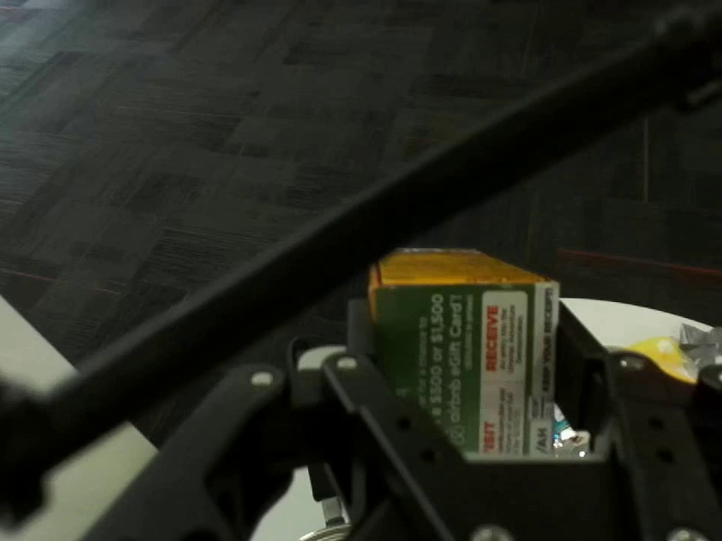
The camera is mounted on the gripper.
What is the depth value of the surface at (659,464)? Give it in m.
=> About 0.086 metres.
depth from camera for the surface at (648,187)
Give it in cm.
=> About 175.0 centimetres.
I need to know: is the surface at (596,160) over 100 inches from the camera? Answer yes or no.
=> No.
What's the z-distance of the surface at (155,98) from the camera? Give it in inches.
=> About 92.5 inches.
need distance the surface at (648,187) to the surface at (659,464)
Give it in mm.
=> About 1894 millimetres.
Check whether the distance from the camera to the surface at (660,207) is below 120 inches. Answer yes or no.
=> Yes.
